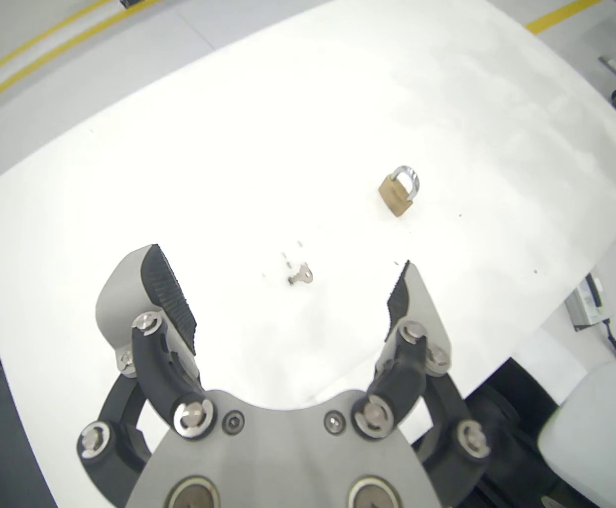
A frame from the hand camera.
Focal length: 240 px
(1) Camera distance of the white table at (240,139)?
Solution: 32.4cm
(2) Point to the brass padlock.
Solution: (400,190)
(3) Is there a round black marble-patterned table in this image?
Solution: no
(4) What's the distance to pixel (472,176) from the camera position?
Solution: 33.2cm
